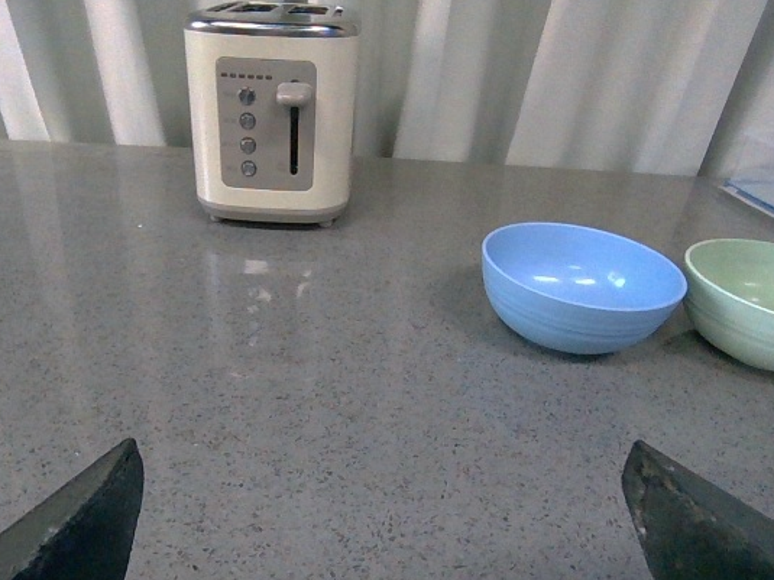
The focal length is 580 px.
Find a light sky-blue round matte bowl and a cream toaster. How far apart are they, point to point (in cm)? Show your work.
Light sky-blue round matte bowl: pixel (579, 288), depth ~ 44.0 cm
Cream toaster: pixel (271, 67), depth ~ 46.8 cm
Offset in the image plane ~ 30.0 cm
Depth offset = 46.8 - 44.0 = 2.8 cm
Distance = sqrt(offset in the image plane**2 + depth offset**2) = sqrt(30.0**2 + 2.8**2) = 30.1 cm
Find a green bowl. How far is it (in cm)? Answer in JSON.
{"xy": [737, 276], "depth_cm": 44.1}
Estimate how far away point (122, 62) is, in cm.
73.1
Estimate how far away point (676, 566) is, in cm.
8.7
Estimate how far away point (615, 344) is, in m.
0.359
